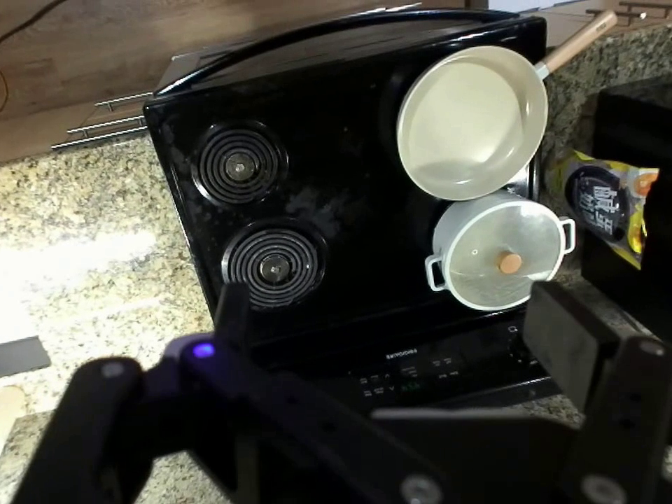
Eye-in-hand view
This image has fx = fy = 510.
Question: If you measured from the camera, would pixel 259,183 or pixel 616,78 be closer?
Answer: pixel 259,183

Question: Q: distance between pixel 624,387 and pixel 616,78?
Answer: approximately 126.4 cm

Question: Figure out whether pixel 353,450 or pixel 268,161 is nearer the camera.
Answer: pixel 353,450

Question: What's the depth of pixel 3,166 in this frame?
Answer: approximately 93.5 cm

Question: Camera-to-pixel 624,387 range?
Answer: approximately 10.1 cm

